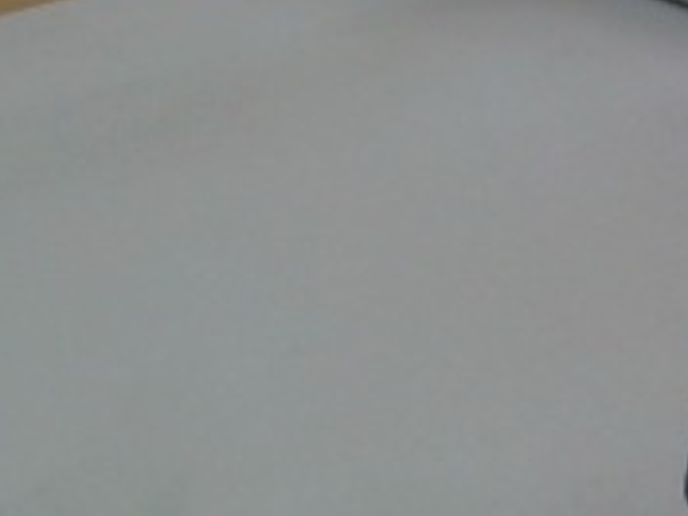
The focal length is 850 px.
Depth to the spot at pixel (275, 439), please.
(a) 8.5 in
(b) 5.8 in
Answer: a
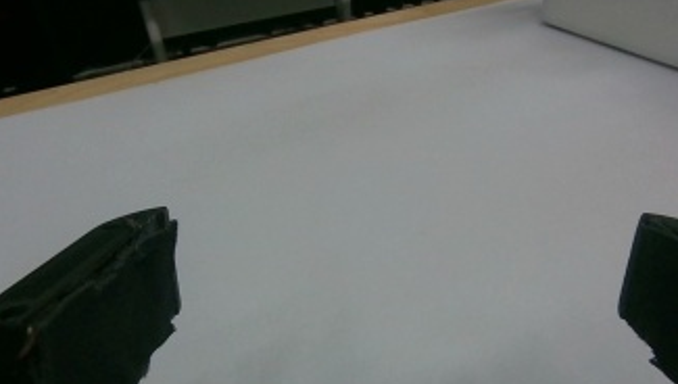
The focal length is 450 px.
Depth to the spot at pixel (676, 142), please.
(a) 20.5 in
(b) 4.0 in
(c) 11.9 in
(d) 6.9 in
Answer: c
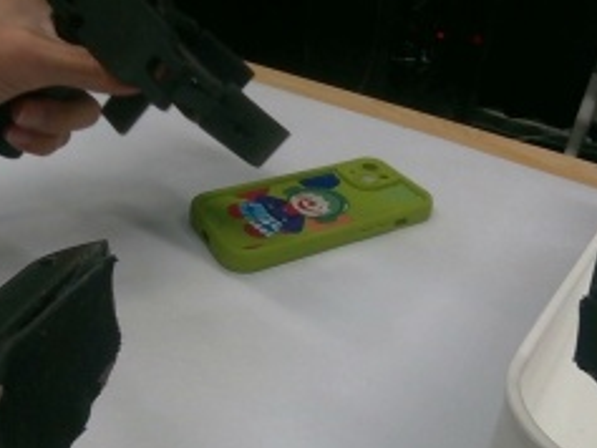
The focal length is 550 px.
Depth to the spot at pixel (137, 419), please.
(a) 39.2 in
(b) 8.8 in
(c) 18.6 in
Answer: b
